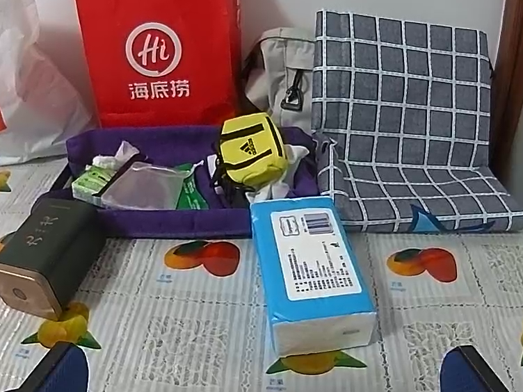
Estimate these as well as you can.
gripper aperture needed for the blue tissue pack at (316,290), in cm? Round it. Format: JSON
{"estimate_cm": 9}
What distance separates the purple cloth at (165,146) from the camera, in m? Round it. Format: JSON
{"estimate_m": 0.63}
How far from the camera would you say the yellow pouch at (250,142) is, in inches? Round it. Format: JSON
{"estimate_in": 21}
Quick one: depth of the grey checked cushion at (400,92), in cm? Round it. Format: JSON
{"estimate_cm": 55}
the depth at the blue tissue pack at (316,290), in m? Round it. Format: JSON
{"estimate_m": 0.36}
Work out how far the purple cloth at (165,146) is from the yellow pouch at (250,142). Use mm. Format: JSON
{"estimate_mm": 172}
